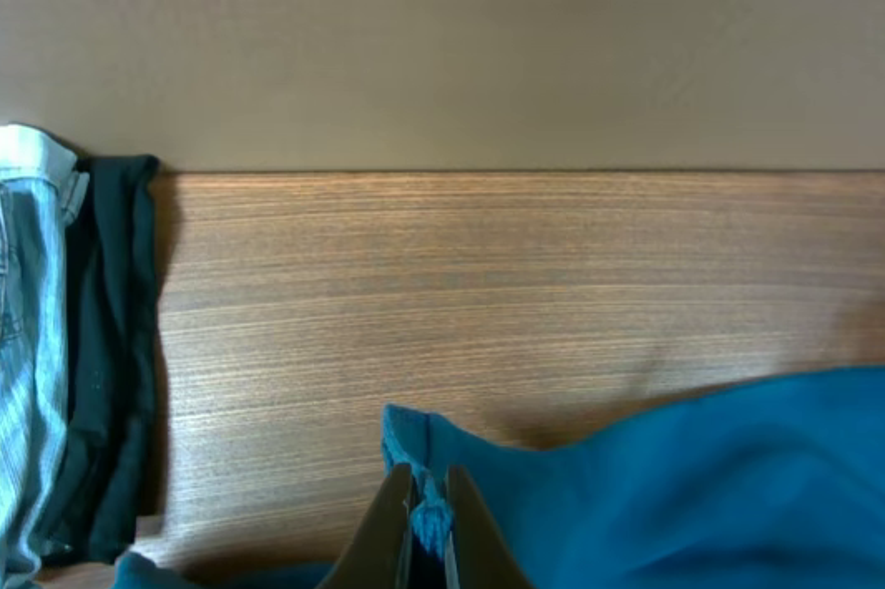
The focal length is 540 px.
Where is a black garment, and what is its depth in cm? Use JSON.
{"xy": [92, 506], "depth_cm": 31.0}
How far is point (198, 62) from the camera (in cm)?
27.9
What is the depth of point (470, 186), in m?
0.428
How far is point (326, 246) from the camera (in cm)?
40.2
